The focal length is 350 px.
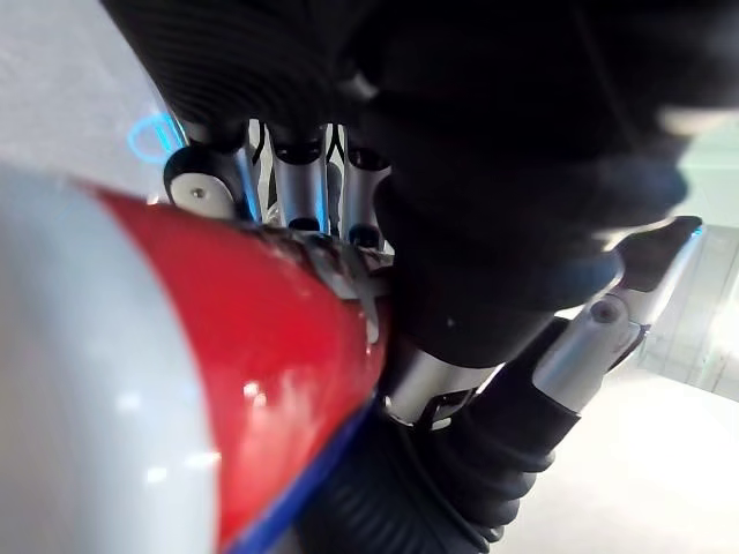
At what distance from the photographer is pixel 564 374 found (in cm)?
19.4

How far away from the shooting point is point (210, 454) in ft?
0.180

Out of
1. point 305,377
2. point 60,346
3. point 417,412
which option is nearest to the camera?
point 60,346

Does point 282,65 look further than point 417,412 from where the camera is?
No

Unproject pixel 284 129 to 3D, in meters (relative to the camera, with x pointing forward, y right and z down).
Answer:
(0.101, -0.027, -0.046)

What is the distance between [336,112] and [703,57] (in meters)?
0.056

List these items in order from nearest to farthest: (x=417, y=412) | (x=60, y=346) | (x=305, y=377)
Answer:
(x=60, y=346) < (x=305, y=377) < (x=417, y=412)

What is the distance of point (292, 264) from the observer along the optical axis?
2.89 inches

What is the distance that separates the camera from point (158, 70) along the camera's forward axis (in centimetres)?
6.7

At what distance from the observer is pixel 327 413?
0.247ft

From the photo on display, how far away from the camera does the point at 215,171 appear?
93mm

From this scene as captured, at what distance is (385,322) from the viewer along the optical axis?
88mm

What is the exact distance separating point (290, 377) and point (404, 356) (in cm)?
3.4

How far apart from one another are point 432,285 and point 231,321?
41 millimetres

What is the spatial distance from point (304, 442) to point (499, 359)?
0.161 feet

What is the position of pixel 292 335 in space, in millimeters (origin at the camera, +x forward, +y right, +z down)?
(68, -17, 9)

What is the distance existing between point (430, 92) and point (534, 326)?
5.3cm

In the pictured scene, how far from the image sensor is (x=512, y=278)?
69 millimetres

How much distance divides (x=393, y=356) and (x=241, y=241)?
4.8 centimetres

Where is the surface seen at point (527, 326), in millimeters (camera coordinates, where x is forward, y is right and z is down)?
(77, 33, 8)

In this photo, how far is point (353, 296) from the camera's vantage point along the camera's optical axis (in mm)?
81

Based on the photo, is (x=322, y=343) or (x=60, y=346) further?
(x=322, y=343)

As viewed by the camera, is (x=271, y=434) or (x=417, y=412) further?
(x=417, y=412)
